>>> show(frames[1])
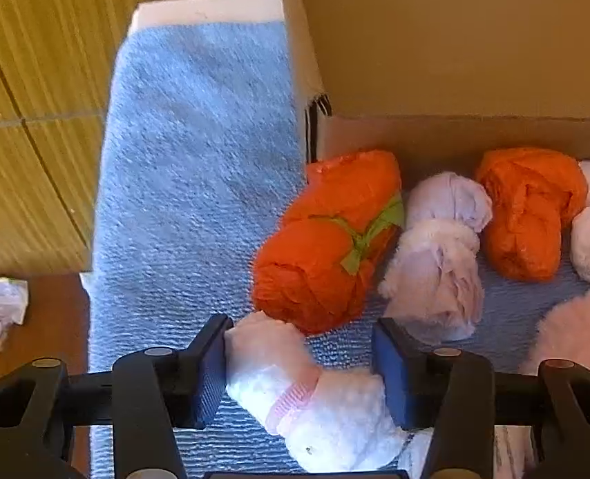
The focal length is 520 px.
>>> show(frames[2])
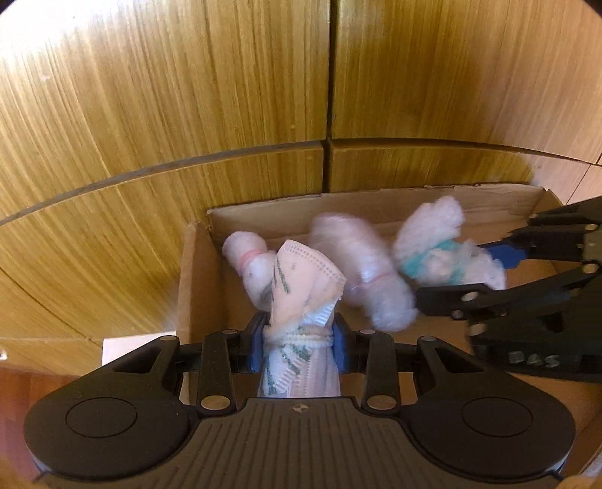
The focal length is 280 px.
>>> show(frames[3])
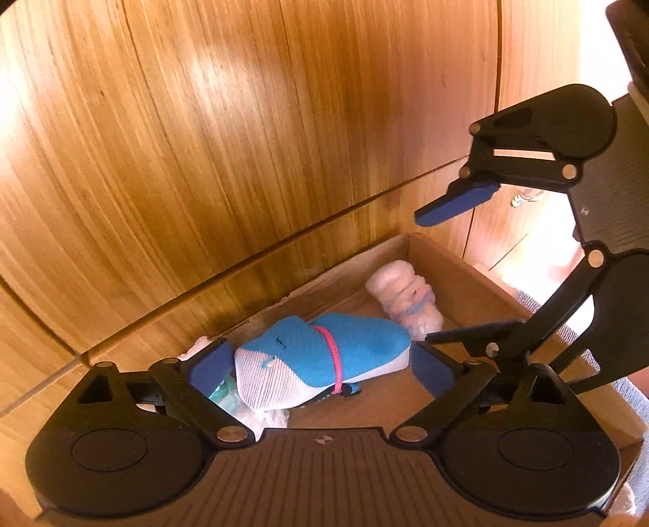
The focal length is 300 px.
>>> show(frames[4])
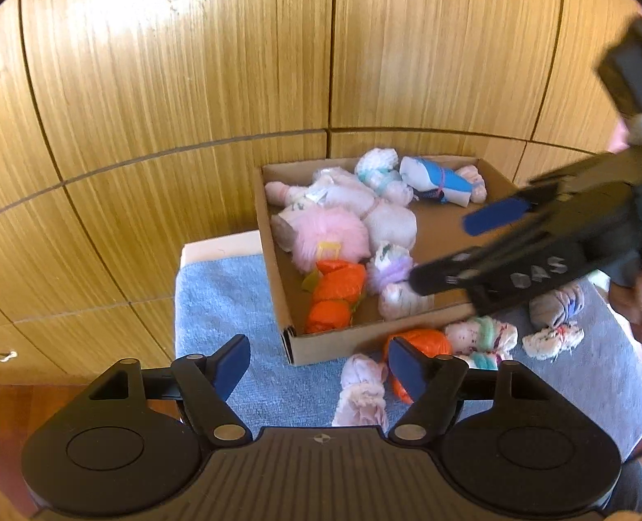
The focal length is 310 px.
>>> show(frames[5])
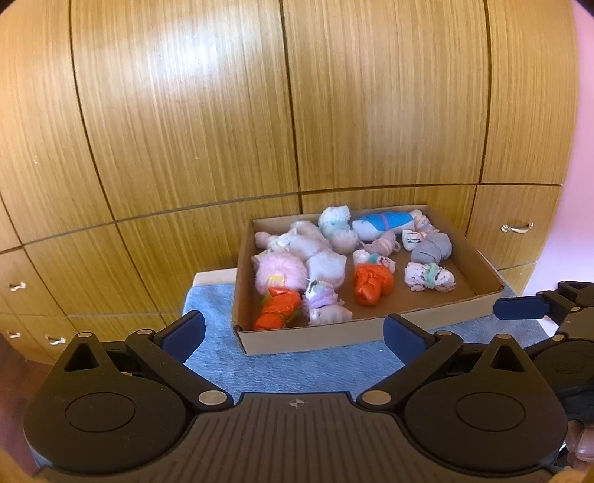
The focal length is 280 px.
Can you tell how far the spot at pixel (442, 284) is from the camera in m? 0.343 meters
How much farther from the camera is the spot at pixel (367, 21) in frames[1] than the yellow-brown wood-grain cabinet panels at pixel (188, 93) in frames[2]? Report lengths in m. 0.174 meters
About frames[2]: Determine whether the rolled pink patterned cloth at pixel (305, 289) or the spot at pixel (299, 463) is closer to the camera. The spot at pixel (299, 463)
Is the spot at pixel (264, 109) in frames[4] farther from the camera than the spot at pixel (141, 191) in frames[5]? No
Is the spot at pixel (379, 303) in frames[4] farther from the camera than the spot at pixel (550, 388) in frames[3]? Yes
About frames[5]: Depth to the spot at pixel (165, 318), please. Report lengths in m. 0.590 meters
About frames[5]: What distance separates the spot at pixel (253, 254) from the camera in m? 0.414 meters
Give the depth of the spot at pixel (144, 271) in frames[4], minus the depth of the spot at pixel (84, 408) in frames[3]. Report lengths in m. 0.365 meters
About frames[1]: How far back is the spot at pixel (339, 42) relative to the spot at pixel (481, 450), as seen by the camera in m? 0.213 meters
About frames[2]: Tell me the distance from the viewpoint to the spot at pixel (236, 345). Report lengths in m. 0.100 meters
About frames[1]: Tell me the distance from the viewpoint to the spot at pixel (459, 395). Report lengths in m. 0.082 meters
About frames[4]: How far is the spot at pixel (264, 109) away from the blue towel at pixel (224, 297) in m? 0.208 meters
